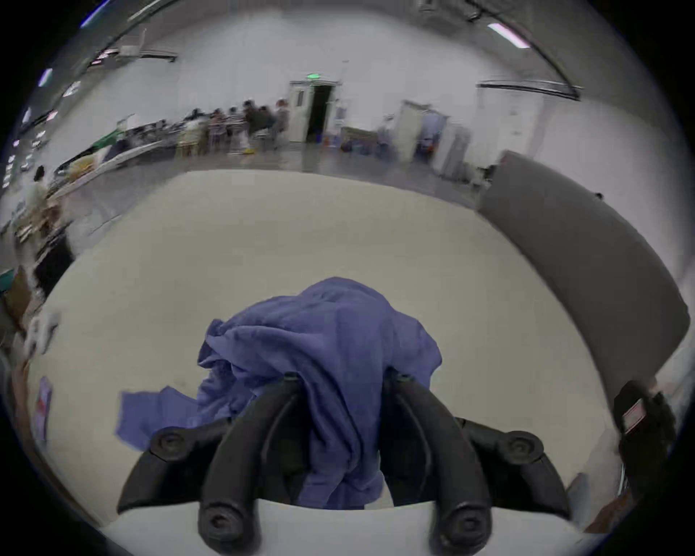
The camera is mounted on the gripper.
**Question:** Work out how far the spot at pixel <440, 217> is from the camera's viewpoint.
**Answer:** The camera is 0.90 m from the spot at pixel <440, 217>.

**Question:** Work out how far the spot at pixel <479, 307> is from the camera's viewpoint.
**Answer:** The camera is 0.47 m from the spot at pixel <479, 307>.

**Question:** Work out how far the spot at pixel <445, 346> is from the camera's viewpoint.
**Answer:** The camera is 0.36 m from the spot at pixel <445, 346>.

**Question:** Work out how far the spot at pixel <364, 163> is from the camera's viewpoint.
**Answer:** The camera is 4.48 m from the spot at pixel <364, 163>.

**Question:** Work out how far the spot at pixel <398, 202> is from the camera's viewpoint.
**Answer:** The camera is 0.92 m from the spot at pixel <398, 202>.

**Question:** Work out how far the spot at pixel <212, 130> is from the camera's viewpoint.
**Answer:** The camera is 3.31 m from the spot at pixel <212, 130>.

